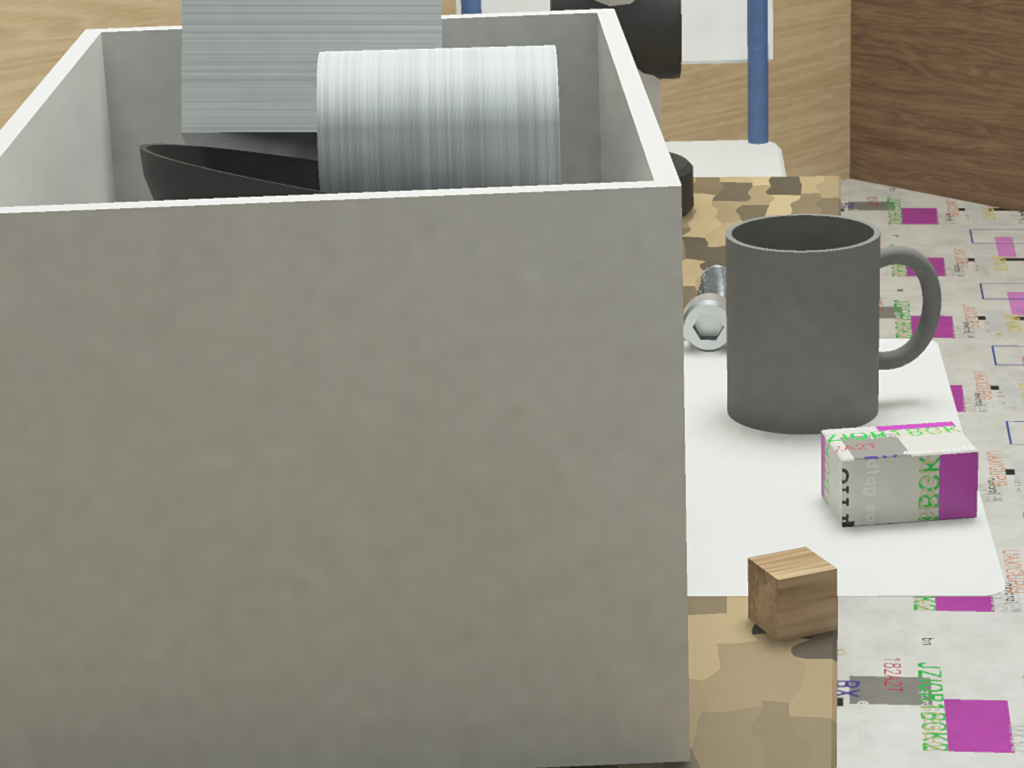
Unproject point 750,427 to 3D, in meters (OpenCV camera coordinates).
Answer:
(0.124, 0.023, 1.273)

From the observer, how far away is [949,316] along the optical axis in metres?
4.093

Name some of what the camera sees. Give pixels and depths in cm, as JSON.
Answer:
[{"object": "mug", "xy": [438, 119], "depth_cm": 97.2}]

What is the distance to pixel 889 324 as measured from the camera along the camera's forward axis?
13.326 feet

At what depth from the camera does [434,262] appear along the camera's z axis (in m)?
0.854

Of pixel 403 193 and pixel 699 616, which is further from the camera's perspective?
pixel 699 616

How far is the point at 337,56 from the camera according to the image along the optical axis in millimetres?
992

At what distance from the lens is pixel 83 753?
2.980 feet

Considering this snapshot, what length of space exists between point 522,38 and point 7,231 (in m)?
0.416

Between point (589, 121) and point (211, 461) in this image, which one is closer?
point (211, 461)

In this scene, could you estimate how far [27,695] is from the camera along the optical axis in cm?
90.1

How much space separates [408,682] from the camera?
0.902m

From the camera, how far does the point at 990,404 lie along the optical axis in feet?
11.981

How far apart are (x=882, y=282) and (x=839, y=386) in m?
3.094

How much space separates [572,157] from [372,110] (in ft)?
0.866

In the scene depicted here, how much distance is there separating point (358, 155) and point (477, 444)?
157 millimetres

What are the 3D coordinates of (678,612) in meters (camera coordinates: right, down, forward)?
(0.061, 0.084, 0.896)

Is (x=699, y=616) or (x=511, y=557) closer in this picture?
(x=511, y=557)
